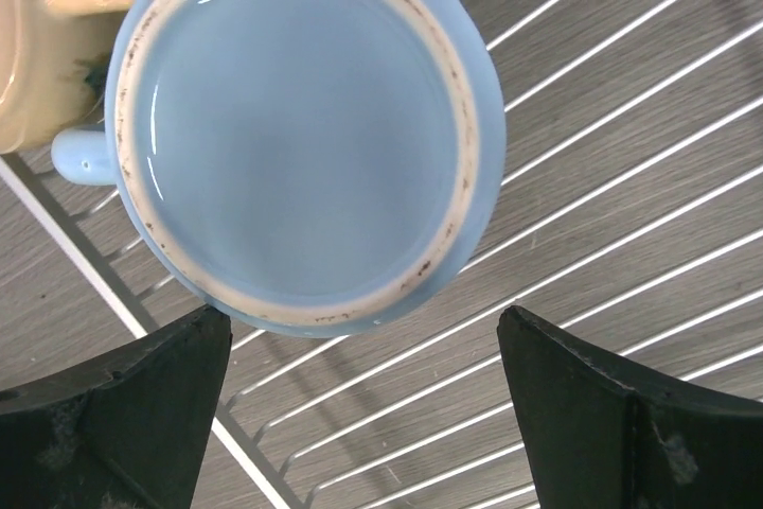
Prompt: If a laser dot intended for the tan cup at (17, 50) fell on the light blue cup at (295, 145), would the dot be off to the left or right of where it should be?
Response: Right

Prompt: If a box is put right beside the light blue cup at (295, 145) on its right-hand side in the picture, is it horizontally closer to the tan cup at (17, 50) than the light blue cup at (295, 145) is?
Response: No

